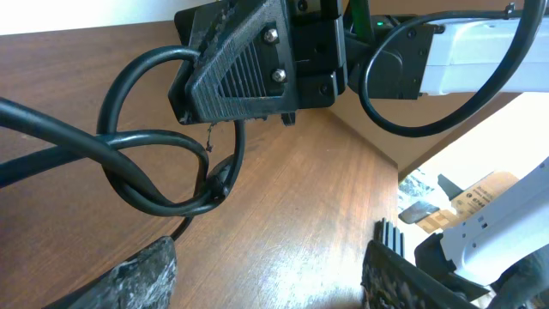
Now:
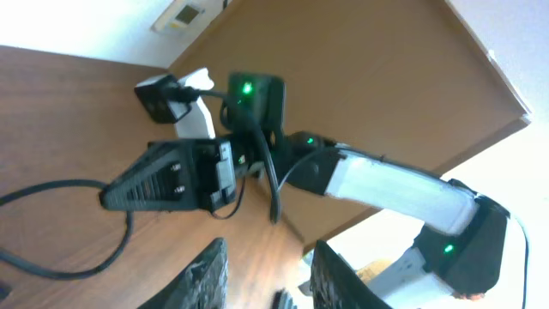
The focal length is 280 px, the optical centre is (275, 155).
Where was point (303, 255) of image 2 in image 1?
[399, 181]
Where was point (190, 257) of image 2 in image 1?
[275, 200]
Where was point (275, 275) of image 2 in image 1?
[372, 205]
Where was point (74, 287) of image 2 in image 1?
hidden
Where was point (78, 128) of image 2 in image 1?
[135, 93]
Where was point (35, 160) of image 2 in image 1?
hidden
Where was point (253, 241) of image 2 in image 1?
[340, 174]
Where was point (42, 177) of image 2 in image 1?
hidden
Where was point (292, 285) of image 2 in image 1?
[393, 214]
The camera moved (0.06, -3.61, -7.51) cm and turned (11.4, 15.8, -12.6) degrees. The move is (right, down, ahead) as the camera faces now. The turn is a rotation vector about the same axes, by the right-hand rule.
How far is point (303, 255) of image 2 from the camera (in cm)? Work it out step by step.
In image 1: (399, 181)
Lens distortion: small
Corrected for the turn = (399, 181) rotated by (-11.4, -15.8, 12.6) degrees = (304, 253)
Disparity in y = 253 - 255 = -2 px, too small to triangulate
Depth by eye ~ 95.9 cm
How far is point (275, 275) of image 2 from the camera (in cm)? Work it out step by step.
In image 1: (372, 205)
Lens distortion: small
Corrected for the turn = (372, 205) rotated by (-11.4, -15.8, 12.6) degrees = (276, 273)
Disparity in y = 273 - 275 = -2 px, too small to triangulate
Depth by eye ~ 73.8 cm
